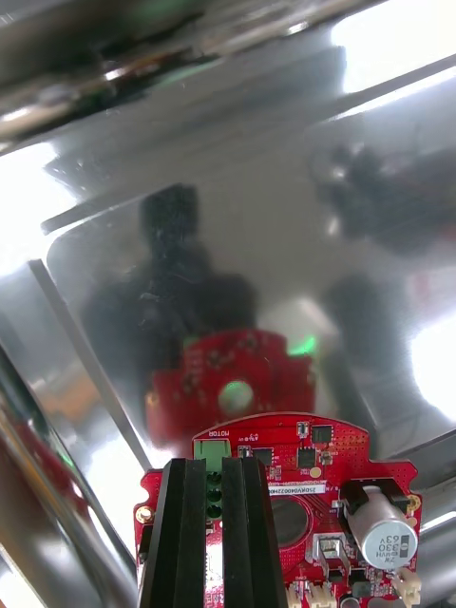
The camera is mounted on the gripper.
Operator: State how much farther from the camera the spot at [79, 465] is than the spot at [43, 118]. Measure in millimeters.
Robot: 32 mm
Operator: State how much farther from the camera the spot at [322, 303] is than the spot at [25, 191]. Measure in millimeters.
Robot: 23 mm
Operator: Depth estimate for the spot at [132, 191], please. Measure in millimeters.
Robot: 126 mm
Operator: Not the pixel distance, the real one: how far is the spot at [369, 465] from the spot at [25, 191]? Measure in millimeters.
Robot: 147 mm
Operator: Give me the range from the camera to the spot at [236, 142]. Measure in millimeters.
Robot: 126 mm
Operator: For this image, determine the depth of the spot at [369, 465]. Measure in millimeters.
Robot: 126 mm
